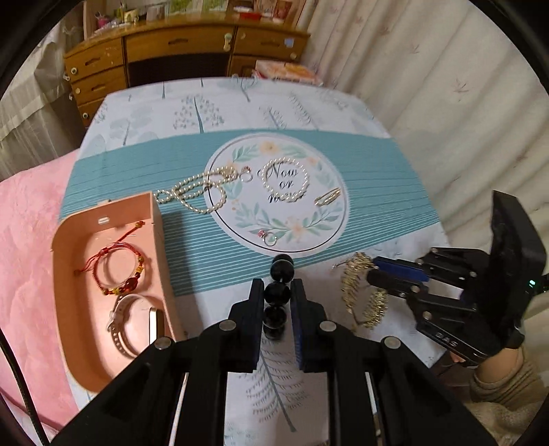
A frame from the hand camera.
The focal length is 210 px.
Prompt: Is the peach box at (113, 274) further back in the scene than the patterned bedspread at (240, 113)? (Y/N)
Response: N

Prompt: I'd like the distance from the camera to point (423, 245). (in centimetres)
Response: Around 30.5 centimetres

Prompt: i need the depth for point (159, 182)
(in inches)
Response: Around 9.2 inches

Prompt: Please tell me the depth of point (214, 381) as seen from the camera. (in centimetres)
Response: Around 4.9 centimetres

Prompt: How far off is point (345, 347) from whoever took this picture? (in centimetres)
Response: Around 6.7 centimetres

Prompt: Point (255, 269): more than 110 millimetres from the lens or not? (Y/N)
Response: Y

